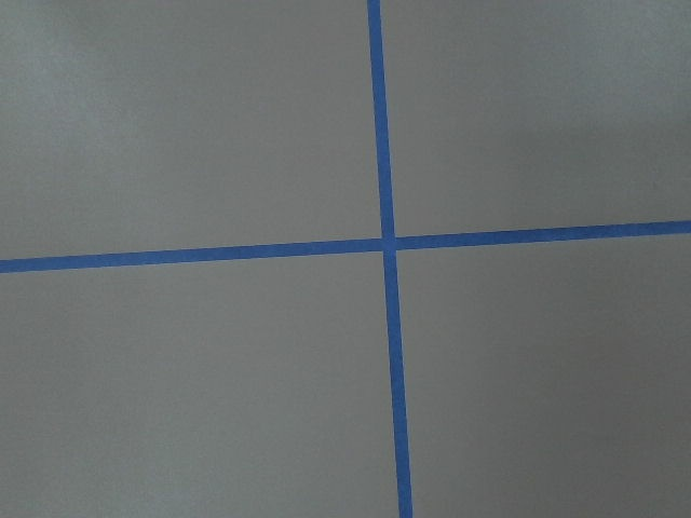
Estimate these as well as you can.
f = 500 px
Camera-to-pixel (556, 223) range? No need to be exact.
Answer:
15 inches
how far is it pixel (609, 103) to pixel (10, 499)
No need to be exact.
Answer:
22 inches
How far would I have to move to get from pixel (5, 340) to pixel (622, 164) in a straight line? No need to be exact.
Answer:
19 inches
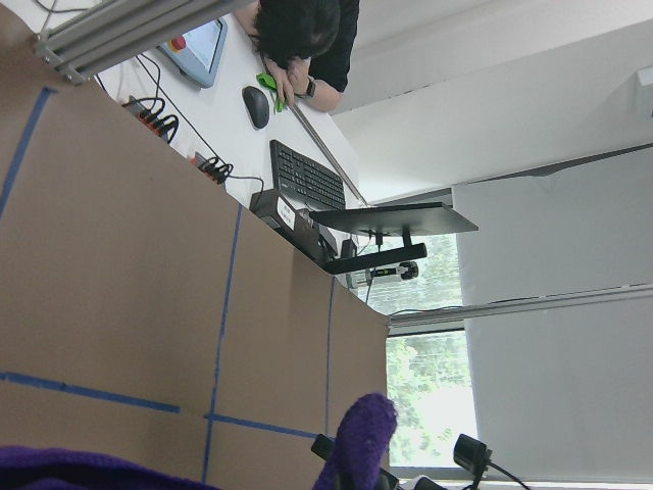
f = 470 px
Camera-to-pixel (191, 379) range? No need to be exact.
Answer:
28 inches
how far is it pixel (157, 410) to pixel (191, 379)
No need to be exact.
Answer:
3 inches
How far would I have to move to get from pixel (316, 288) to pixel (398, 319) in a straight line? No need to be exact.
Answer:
22 inches
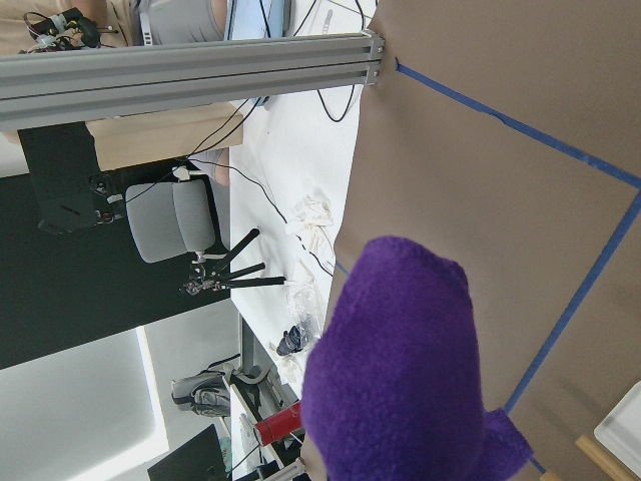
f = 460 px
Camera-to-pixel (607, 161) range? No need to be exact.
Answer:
17 inches
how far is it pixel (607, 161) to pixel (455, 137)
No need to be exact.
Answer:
7 inches
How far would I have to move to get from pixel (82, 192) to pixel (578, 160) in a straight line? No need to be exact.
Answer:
45 inches
